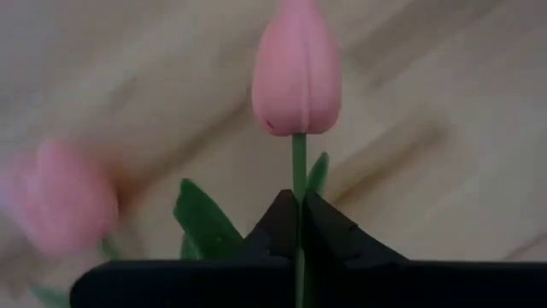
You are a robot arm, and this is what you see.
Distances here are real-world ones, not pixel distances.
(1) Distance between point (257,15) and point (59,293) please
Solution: Approximately 17.5cm
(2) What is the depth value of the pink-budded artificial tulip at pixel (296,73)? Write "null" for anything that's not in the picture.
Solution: Approximately 8.3cm
